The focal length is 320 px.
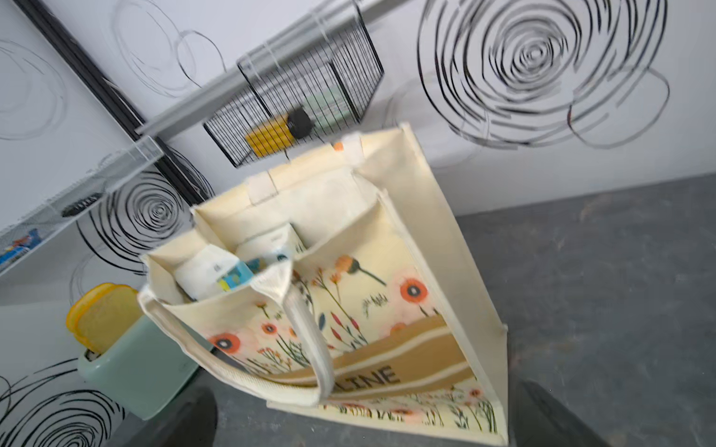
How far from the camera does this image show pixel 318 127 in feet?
1.56

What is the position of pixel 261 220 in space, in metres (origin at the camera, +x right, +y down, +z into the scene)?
(-0.140, -0.005, 0.462)

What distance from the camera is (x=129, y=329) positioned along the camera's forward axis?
1.957 feet

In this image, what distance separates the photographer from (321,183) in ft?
1.47

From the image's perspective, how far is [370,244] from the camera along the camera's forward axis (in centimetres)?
24.9

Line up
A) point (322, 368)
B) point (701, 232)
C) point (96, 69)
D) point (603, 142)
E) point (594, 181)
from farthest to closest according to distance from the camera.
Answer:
point (96, 69)
point (594, 181)
point (603, 142)
point (701, 232)
point (322, 368)

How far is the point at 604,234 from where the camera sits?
0.47 meters

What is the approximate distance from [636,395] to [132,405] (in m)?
0.78

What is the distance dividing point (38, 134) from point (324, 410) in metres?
0.80

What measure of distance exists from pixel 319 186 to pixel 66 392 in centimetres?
70.4

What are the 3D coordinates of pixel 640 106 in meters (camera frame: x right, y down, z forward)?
(0.418, -0.162, 0.459)

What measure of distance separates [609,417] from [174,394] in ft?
2.33

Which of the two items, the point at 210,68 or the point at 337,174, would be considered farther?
the point at 210,68

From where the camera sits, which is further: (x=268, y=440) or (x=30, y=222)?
(x=30, y=222)

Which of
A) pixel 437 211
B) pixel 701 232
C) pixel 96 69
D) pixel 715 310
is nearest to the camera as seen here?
pixel 437 211

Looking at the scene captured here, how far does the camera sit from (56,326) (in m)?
0.67

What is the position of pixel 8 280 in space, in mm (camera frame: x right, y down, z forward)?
(-678, 102, 624)

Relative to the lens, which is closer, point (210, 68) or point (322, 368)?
point (322, 368)

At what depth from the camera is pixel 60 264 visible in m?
0.69

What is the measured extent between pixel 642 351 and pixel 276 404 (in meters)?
0.50

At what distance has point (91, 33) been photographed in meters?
0.71

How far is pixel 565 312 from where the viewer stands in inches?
16.42

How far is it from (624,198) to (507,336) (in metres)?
0.30
